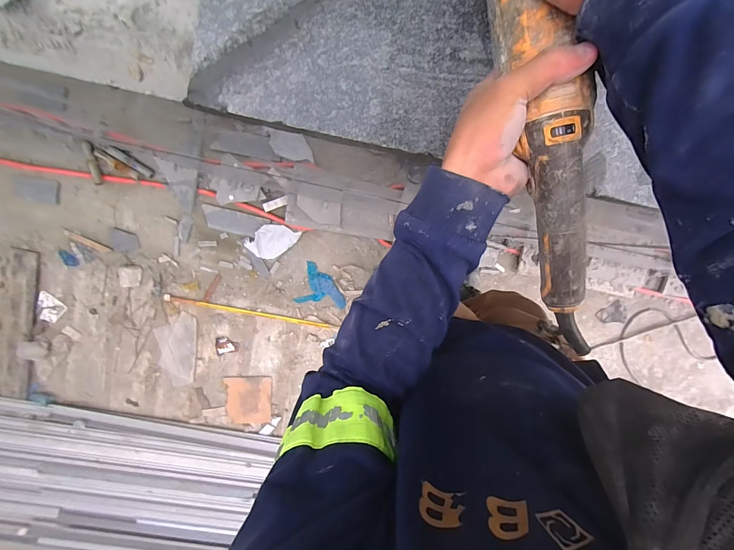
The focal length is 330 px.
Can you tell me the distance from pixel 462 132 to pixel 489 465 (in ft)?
0.789

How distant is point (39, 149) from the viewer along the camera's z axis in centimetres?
124.5

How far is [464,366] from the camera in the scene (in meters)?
0.402

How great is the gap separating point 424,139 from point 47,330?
1.737 metres

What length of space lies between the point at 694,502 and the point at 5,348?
6.696 feet

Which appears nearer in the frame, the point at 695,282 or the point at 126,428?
the point at 695,282

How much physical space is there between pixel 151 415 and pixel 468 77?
1856mm

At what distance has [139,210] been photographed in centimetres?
135.0

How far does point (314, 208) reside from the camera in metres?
1.349

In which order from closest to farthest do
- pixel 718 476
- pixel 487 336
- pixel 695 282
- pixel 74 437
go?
pixel 718 476 → pixel 695 282 → pixel 487 336 → pixel 74 437

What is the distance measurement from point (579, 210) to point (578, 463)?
0.183 m

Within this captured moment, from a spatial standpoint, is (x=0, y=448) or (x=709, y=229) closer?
(x=709, y=229)

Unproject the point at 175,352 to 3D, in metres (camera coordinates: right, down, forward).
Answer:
(-0.861, 0.350, 1.507)

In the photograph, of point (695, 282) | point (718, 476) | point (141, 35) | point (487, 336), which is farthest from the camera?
point (487, 336)

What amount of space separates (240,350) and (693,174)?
5.261 feet

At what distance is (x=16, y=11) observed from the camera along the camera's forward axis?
1.045 feet

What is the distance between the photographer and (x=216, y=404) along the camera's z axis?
5.152 feet

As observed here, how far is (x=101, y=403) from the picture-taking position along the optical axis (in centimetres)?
150.1

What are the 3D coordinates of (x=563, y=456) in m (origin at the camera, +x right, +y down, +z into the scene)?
(0.146, 0.135, 0.248)

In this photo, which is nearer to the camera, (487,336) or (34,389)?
(487,336)

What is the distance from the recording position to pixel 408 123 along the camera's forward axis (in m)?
0.321

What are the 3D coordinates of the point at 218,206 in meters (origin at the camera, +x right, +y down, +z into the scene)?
(-0.617, -0.283, 1.389)

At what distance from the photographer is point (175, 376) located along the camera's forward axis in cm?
153.5
